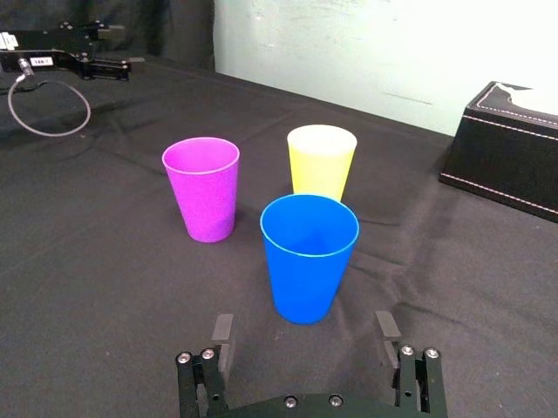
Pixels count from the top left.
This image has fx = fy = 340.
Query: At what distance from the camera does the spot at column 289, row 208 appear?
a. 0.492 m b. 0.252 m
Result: b. 0.252 m
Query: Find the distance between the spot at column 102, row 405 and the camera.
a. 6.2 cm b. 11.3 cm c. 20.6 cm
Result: c. 20.6 cm
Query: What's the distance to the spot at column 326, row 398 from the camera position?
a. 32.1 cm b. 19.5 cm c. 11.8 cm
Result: c. 11.8 cm
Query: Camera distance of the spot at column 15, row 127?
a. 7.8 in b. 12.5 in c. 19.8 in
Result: c. 19.8 in
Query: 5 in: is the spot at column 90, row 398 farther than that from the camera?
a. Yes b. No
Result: a. Yes
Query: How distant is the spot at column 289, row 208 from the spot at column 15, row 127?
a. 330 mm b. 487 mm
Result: b. 487 mm
